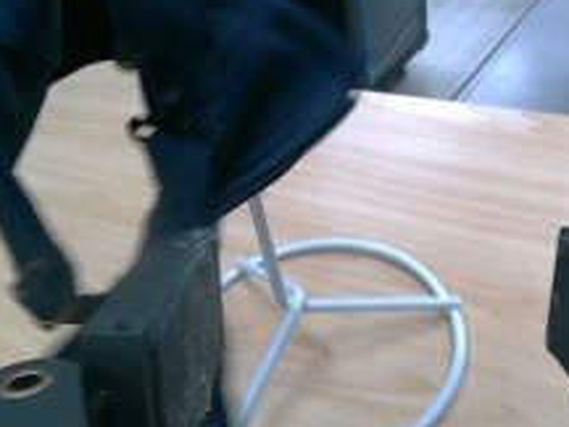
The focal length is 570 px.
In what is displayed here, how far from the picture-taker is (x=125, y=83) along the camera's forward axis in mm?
558

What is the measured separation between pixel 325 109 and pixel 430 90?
179.6cm

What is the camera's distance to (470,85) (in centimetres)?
184.2

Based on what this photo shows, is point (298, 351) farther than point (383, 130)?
No

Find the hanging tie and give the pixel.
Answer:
(206, 93)

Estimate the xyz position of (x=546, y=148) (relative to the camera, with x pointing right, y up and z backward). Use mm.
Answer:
(167, 41, -352)

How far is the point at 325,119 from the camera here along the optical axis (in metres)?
0.162

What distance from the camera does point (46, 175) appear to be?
1.441ft

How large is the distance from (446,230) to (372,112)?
0.144m

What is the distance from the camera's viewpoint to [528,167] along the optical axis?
1.112ft

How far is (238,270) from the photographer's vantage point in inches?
12.00

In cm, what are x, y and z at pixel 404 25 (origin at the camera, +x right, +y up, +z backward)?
(38.7, 60.2, -182.7)

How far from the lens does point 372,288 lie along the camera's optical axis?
279 mm

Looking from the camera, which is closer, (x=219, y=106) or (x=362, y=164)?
(x=219, y=106)

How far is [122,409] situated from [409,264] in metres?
0.229

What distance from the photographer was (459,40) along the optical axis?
2.151 m

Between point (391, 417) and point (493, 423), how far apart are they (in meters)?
0.040

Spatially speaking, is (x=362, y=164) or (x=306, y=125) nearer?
(x=306, y=125)
